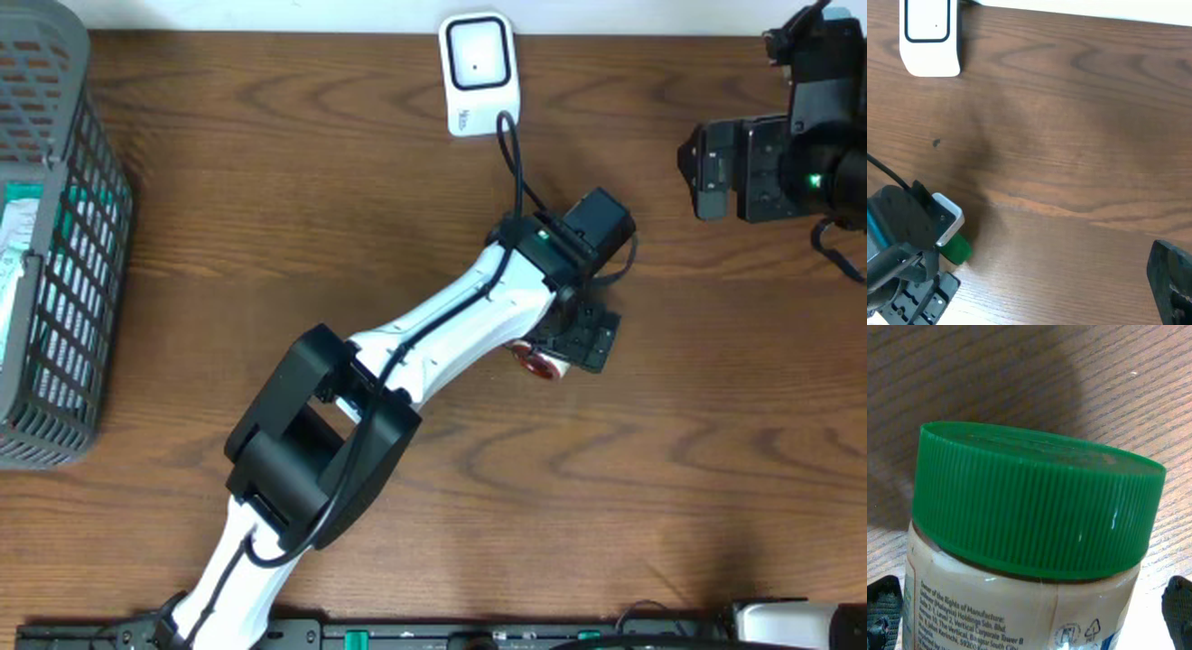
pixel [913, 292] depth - 10.8 inches
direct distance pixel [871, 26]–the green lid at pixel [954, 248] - 17.1 inches
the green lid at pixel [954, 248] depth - 14.5 inches
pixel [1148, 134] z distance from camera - 18.5 inches
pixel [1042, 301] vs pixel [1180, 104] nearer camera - pixel [1042, 301]
